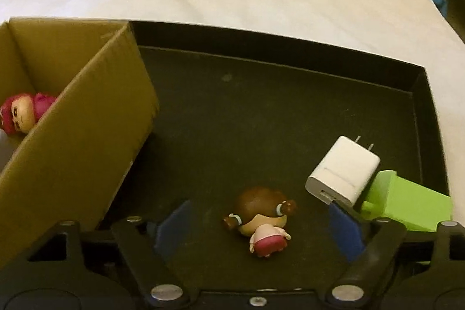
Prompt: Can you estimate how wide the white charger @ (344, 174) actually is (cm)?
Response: About 3.6 centimeters, judging by the image.

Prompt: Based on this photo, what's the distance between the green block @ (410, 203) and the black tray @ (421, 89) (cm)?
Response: Estimated: 14.7 centimeters.

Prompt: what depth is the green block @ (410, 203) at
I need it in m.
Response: Its depth is about 0.156 meters.

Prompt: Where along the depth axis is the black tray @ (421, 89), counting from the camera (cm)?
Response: Looks like 26.0 centimeters.

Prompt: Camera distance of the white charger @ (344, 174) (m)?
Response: 0.201 meters, roughly.

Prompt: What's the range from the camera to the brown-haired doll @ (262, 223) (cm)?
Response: Looks like 17.1 centimeters.

